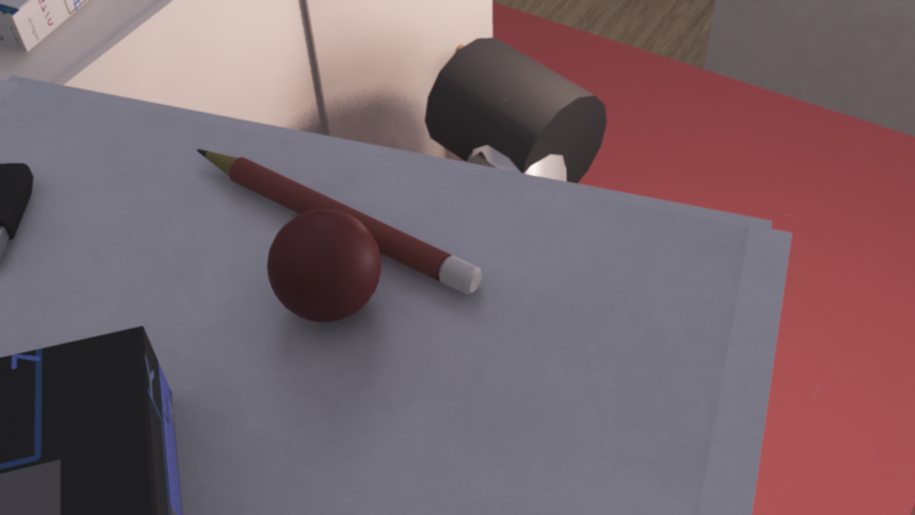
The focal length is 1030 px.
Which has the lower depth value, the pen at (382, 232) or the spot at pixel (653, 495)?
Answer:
The spot at pixel (653, 495).
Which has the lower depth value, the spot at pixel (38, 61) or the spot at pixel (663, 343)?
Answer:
The spot at pixel (663, 343).
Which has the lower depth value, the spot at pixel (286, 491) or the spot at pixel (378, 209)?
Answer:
The spot at pixel (286, 491).
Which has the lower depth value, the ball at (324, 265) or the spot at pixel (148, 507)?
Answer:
The spot at pixel (148, 507).
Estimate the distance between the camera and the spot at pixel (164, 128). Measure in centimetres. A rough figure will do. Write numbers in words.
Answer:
Thirty-one centimetres.
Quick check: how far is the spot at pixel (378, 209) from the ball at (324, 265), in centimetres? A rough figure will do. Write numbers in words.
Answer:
Five centimetres.
